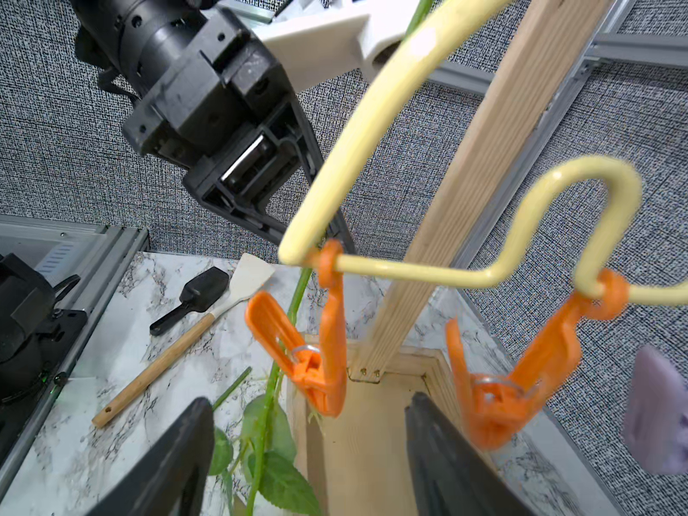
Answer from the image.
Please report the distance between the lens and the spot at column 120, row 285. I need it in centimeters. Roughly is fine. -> 45 cm
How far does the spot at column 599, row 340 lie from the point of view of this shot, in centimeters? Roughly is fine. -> 52 cm
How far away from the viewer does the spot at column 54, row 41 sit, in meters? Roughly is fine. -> 0.37 m
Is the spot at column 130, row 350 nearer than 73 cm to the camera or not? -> yep
